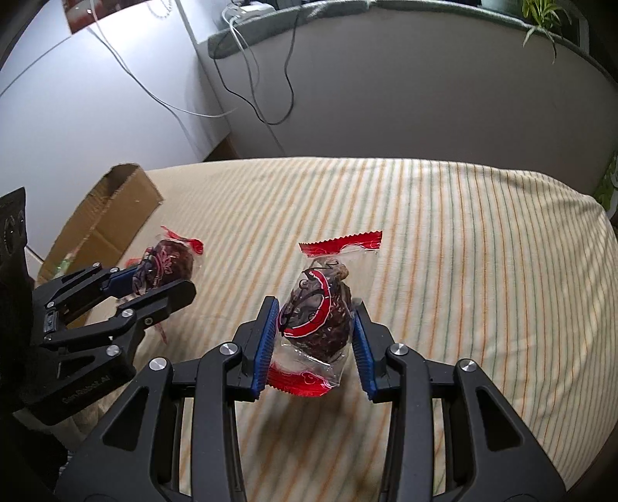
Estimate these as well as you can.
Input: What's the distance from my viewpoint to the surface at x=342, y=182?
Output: Approximately 21.2 cm
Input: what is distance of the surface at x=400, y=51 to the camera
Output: Approximately 33.3 cm
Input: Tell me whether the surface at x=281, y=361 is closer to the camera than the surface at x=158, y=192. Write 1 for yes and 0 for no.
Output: 1
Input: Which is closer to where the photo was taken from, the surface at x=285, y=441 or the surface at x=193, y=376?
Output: The surface at x=193, y=376
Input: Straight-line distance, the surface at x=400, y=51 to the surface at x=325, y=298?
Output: Approximately 50.1 cm
